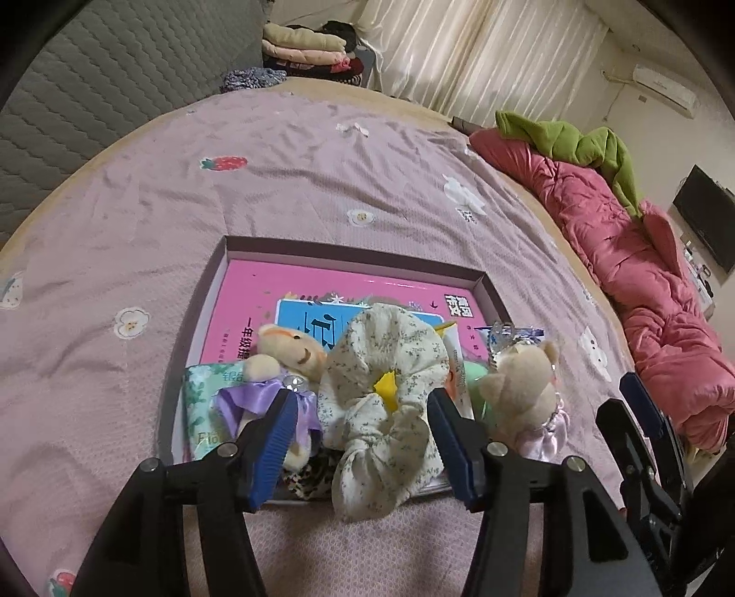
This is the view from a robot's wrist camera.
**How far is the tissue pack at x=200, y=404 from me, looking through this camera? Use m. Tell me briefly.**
The camera is 0.146m from the tissue pack at x=200, y=404.

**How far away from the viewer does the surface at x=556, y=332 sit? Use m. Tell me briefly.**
Roughly 0.334m.

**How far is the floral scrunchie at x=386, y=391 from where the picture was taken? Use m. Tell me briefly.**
It's roughly 0.141m from the lens.

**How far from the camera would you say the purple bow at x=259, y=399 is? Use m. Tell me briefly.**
0.135m.

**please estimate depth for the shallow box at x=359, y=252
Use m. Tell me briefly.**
Around 0.286m.

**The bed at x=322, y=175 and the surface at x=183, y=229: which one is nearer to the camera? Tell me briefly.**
The surface at x=183, y=229 is closest.

